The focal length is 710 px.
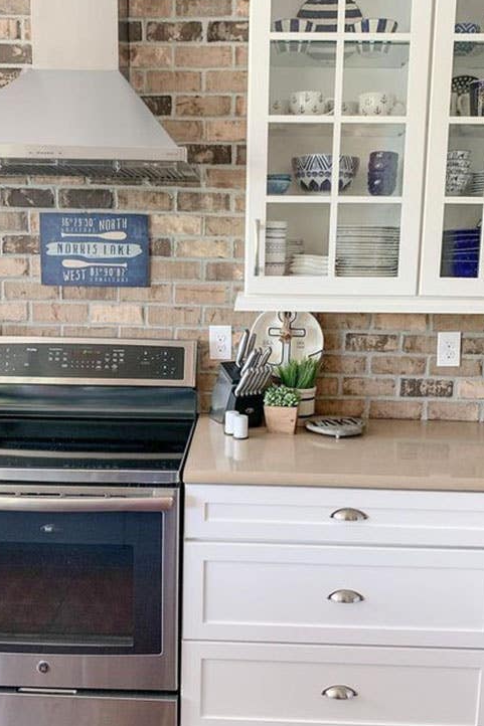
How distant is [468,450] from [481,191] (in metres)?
0.75

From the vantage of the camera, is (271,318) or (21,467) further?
(271,318)

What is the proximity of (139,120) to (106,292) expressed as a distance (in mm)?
618

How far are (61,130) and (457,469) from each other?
1.37 meters

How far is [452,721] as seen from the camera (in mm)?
1891

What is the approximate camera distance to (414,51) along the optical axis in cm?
197

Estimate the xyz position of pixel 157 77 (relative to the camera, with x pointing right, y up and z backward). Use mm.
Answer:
(-267, 901, -2264)

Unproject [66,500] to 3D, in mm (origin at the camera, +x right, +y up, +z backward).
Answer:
(-437, -343, -1765)

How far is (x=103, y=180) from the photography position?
231 centimetres

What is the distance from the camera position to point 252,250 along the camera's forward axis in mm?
2074

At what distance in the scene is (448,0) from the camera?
76.4 inches

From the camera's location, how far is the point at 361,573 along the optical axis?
1.84 m

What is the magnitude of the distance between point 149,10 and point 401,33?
0.80 metres

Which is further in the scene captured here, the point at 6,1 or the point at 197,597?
the point at 6,1

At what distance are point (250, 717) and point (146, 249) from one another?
1.44 m

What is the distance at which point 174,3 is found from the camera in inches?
88.0

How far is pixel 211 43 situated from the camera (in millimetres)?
2249

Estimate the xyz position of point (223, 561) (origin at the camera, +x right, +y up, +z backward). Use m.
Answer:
(-0.05, -0.52, -1.83)

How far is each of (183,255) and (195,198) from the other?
188 mm

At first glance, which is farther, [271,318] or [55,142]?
[271,318]

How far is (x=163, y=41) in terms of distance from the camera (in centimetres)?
225
